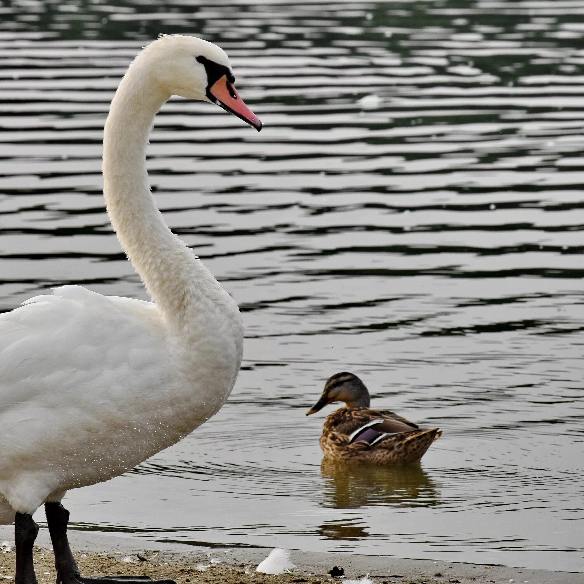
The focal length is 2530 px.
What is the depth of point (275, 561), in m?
11.922
